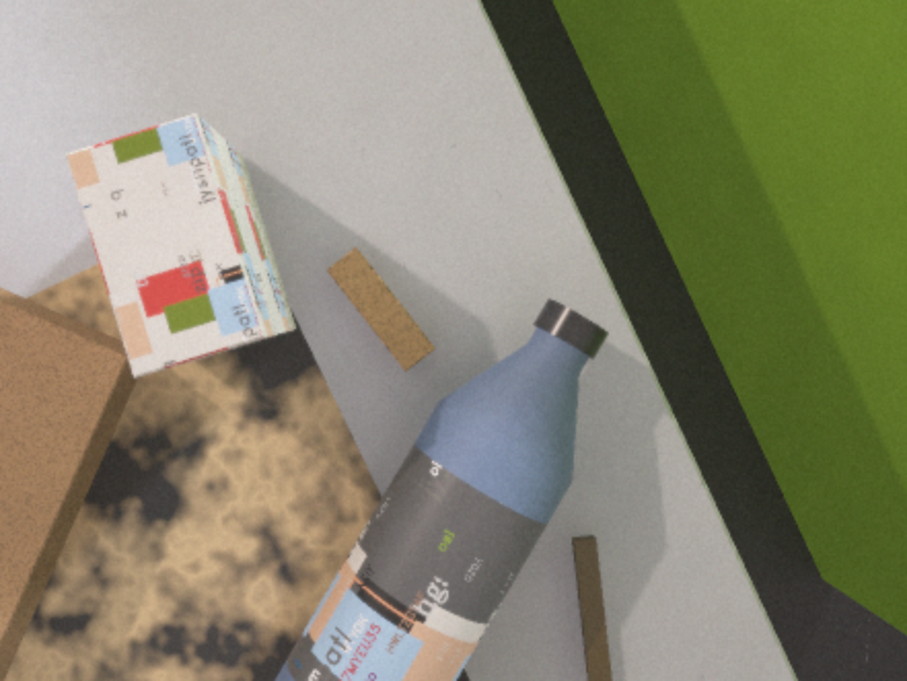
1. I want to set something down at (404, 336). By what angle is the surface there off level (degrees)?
0 deg.
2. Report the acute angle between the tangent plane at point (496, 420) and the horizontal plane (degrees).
34 deg.
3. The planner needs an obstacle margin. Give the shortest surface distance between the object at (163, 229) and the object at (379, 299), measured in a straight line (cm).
2.2cm.
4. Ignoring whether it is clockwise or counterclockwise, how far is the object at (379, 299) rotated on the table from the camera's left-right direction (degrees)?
52 deg.
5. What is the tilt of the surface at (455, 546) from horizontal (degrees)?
1 deg.
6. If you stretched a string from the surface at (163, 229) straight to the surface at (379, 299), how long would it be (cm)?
13.4cm.
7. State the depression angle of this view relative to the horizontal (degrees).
87 deg.
